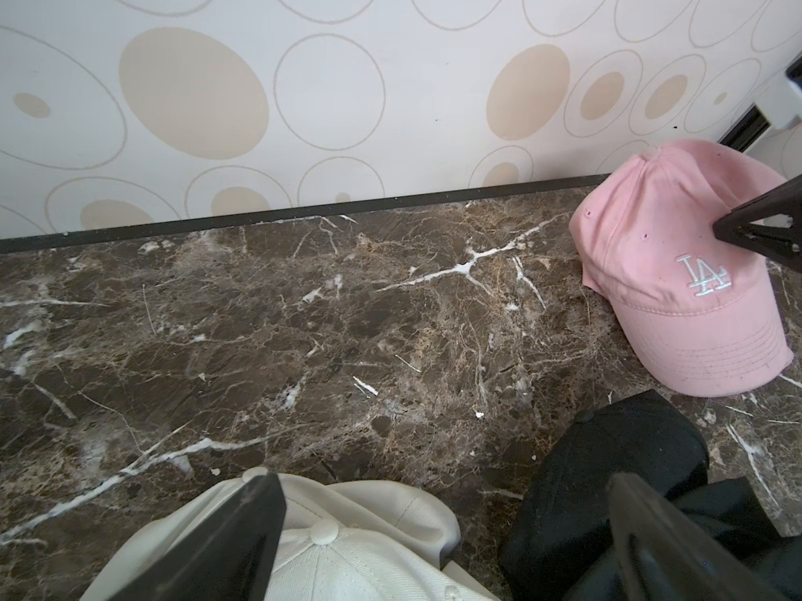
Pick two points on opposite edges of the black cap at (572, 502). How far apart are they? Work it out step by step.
True size ≈ 16.9 cm
Edges: (500, 559), (683, 416)
Apparent size = sqrt((683 - 500)^2 + (559 - 416)^2) = 232 px
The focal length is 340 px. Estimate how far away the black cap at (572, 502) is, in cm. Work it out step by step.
Depth = focal length * true size / apparent size = 340 * 16.9 / 232 = 24.8 cm
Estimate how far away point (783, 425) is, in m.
0.355
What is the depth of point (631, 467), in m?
0.226
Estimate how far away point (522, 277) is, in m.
0.388
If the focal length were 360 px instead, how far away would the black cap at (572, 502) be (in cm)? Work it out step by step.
Depth = focal length * true size / apparent size = 360 * 16.9 / 232 = 26.2 cm
